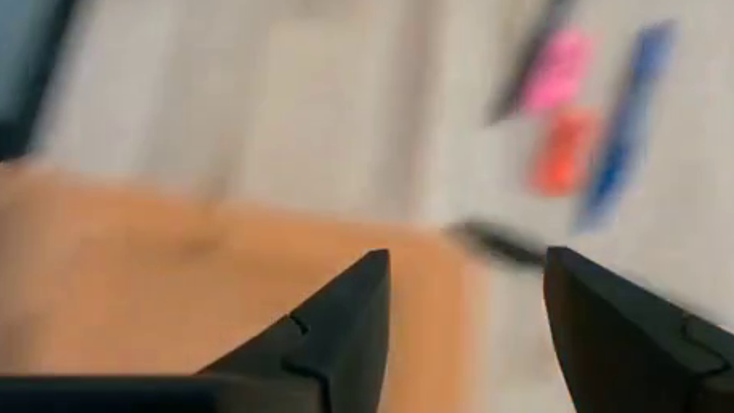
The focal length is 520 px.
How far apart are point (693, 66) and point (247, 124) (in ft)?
0.850

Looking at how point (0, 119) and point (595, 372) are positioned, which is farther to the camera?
point (0, 119)

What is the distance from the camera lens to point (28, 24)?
0.275m

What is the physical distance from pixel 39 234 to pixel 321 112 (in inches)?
5.51

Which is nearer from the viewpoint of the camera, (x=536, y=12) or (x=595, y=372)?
(x=595, y=372)

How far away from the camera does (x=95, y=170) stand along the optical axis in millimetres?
258

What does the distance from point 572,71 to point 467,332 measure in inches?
6.17

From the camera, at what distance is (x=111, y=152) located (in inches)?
10.23

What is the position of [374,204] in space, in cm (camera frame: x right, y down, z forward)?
(0.4, -0.1, 26.1)

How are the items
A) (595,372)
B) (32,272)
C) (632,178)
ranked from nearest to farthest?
(595,372) → (32,272) → (632,178)

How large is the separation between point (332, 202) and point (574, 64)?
6.21 inches

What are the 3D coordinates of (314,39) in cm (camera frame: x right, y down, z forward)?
(-2.8, -9.1, 28.0)

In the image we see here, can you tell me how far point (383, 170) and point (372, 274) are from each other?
0.578 feet

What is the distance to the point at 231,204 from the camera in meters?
0.257

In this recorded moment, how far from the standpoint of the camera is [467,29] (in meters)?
0.287

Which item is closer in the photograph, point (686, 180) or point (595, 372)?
point (595, 372)

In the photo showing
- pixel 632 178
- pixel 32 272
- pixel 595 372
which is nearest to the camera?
pixel 595 372

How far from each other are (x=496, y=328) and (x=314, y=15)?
0.626 ft

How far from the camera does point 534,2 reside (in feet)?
0.964

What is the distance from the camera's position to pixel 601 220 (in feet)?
0.869

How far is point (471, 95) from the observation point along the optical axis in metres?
0.278

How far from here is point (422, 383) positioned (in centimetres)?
24.2

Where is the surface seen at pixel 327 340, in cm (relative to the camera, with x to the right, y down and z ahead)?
(-0.5, 1.7, 6.8)
